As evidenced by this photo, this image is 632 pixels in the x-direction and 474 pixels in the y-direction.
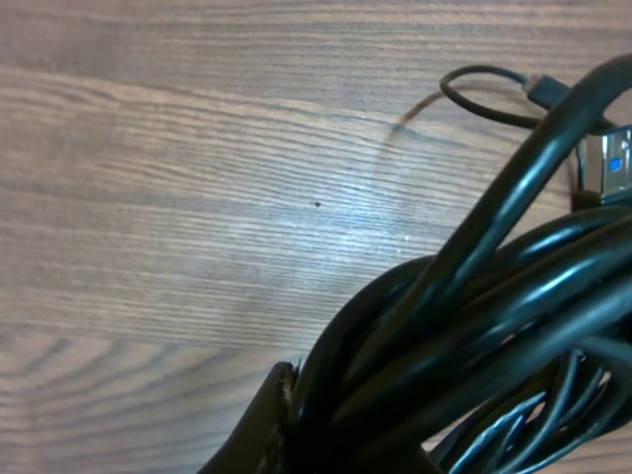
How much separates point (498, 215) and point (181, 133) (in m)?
0.245

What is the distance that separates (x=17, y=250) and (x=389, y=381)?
0.868ft

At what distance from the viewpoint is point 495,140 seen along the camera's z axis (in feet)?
0.984

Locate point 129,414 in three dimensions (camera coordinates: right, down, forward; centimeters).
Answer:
(-10.8, 10.3, 25.2)

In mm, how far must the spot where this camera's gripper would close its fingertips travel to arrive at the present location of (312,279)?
178

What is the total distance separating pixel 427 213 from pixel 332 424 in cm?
22.7

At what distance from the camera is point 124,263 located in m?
0.263

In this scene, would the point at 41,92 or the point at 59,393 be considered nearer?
the point at 59,393

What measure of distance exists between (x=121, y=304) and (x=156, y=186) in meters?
0.075

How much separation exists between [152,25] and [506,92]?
251mm

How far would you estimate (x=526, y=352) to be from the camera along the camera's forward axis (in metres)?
0.072

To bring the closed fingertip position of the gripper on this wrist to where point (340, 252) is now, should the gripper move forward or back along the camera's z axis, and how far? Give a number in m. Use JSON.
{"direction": "forward", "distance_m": 0.182}

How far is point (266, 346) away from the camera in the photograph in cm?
26.5

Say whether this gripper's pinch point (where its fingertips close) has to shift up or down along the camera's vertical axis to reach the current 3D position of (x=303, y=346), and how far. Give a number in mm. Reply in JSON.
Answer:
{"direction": "down", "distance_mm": 35}

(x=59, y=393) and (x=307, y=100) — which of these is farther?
(x=307, y=100)

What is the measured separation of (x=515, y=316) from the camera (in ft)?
0.240

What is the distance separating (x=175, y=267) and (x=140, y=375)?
2.61 inches

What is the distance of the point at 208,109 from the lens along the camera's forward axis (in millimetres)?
282

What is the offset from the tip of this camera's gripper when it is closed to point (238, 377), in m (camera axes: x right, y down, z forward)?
(-0.049, 0.051, 0.165)

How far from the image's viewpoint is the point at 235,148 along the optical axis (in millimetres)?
280

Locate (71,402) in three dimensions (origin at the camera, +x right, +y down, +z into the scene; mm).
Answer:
(-140, 95, 250)

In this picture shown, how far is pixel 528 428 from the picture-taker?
0.123 m

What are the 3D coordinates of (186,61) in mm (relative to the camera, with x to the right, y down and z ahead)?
(-85, -116, 285)

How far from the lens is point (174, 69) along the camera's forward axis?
0.284 m
